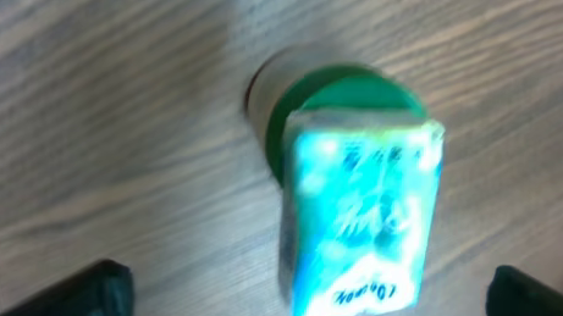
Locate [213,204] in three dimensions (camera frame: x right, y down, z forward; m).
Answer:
(-0.041, 0.028, 0.243)

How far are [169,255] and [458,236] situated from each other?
0.208 m

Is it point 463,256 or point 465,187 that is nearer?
point 465,187

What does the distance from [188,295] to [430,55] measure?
217 millimetres

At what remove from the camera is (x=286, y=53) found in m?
0.217

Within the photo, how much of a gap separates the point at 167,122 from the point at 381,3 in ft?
0.446

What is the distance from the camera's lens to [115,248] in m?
0.242

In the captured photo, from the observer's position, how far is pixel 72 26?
0.631 ft

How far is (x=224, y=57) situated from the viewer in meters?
0.211

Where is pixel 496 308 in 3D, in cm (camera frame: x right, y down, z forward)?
(5.0, 3.5, 9.0)

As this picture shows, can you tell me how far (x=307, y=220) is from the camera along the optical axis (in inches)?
4.92

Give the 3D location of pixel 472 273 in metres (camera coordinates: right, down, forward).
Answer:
(0.154, 0.094, 0.314)

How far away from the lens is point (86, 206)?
228mm

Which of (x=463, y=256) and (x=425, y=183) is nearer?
(x=425, y=183)

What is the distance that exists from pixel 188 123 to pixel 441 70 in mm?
156

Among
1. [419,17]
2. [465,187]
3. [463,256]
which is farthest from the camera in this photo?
[463,256]

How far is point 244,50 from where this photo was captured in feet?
0.696

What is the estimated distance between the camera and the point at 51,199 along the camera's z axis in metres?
0.223

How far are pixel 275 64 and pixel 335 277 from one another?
0.123m

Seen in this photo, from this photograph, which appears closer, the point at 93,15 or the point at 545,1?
the point at 93,15

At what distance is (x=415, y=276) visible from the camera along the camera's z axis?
0.459 ft

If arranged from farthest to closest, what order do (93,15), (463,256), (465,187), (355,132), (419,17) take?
(463,256) > (465,187) > (419,17) > (93,15) > (355,132)

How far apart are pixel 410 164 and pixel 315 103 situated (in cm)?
3.9
